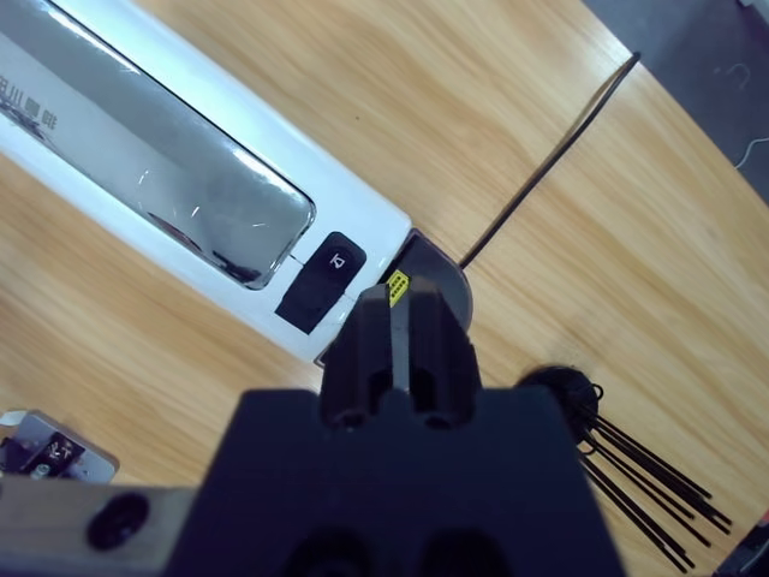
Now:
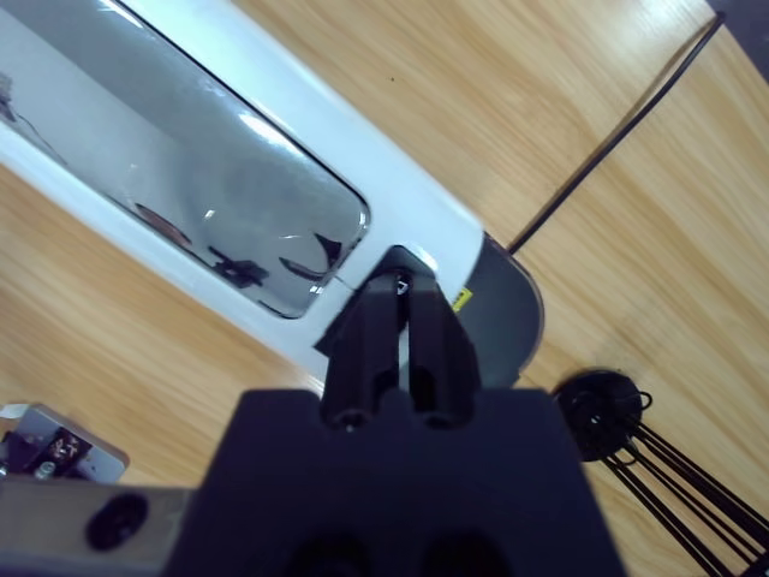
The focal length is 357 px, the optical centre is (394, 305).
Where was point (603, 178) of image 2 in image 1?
[542, 196]
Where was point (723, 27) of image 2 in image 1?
[639, 64]
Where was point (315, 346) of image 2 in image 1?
[275, 311]
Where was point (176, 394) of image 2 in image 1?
[165, 399]
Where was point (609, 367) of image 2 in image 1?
[564, 363]
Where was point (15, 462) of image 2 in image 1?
[11, 464]
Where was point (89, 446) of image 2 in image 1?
[82, 450]
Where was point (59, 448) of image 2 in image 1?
[54, 451]
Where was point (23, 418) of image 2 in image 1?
[21, 425]
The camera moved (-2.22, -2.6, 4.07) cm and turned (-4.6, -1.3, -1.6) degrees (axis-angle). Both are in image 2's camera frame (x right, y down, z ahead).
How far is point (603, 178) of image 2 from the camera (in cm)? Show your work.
In image 1: (542, 196)
Lens distortion: small
With the camera's turn undone = (542, 196) rotated by (4.6, 1.3, 1.6) degrees = (559, 167)
Parallax in x = 559 − 603 = -44 px
Pixels from centre = 559 − 394 = 165 px
Depth = (focal length × move right − pixels from centre × move ahead) / parallax = (357 × (-2.22) − 165 × 4.07) / (-44) = (-792.54 − 671.55) / (-44) = -1464.09 / (-44) = 33.3 cm
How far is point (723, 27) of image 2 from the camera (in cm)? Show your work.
In image 1: (639, 64)
Lens distortion: too large to triangulate
Depth by eye ≈ 30.9 cm
